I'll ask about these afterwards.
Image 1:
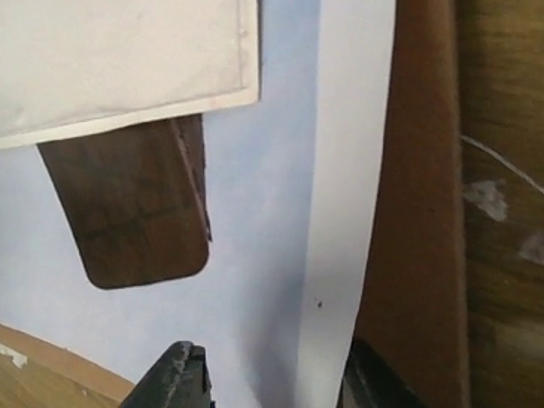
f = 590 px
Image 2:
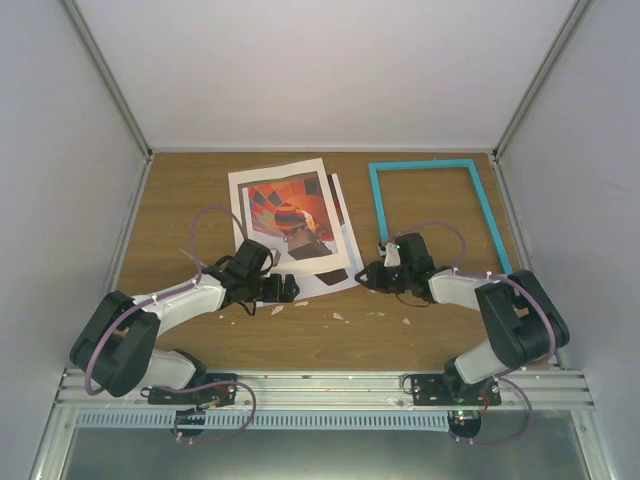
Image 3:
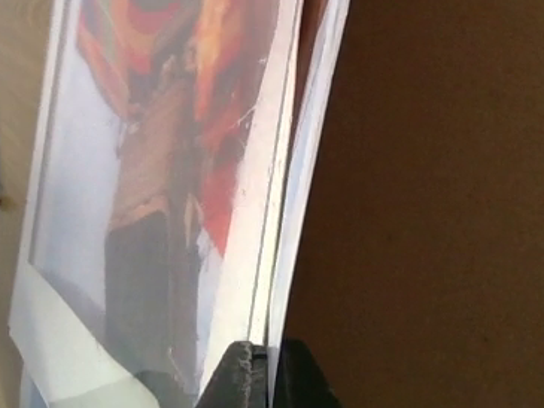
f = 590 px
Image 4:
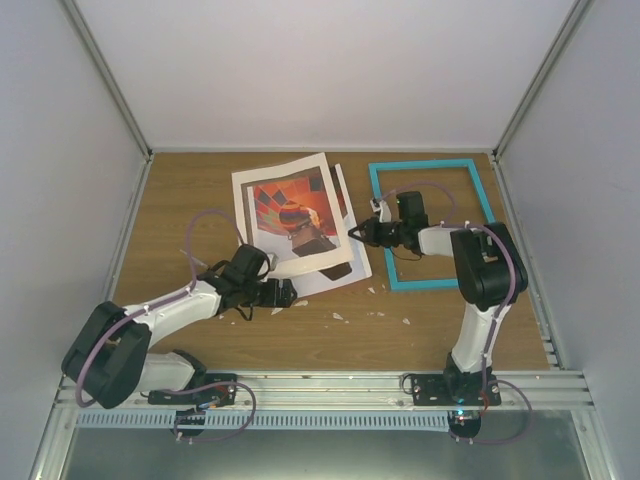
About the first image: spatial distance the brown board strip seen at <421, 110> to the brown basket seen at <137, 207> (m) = 0.081
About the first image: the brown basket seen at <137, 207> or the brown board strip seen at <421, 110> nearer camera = brown board strip
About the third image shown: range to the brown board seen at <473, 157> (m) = 0.122
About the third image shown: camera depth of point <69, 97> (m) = 0.333
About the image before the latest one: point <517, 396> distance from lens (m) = 0.112
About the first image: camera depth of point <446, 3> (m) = 0.090
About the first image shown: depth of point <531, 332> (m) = 0.090
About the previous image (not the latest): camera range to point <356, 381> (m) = 0.134
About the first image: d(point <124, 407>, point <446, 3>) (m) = 0.074
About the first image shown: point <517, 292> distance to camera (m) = 0.090
